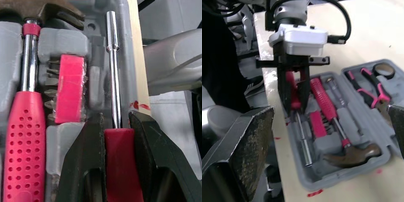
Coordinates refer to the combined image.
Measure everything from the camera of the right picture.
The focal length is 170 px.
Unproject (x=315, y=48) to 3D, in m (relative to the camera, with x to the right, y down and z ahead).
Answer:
(0.013, -0.057, 0.176)

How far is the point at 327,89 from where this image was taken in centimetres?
30.4

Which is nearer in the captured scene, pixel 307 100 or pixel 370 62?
pixel 307 100

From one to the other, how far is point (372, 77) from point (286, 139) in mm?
197

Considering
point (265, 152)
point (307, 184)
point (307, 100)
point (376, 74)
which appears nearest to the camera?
point (265, 152)

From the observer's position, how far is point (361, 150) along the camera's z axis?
0.693 feet

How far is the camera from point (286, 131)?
25.9cm

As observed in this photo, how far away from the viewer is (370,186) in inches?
7.75

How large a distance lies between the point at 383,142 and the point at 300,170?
117mm

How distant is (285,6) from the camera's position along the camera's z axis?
22.5 cm

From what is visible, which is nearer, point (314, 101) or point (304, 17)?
point (304, 17)

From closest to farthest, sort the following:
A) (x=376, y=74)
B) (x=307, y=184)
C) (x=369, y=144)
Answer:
(x=307, y=184)
(x=369, y=144)
(x=376, y=74)

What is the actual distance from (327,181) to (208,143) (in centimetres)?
27.2

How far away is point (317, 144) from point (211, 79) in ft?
2.709

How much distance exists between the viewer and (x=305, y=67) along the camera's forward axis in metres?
0.240

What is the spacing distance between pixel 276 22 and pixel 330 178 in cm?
21.7

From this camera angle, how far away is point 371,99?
268 millimetres

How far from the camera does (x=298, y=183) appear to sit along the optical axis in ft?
0.680

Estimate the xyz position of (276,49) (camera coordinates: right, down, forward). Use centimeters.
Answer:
(-3.5, -7.1, 23.0)

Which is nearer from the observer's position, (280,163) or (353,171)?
(353,171)

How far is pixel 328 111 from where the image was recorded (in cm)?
26.0

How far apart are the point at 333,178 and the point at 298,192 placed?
49mm

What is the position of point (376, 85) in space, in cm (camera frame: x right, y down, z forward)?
(13.4, -2.8, 29.2)
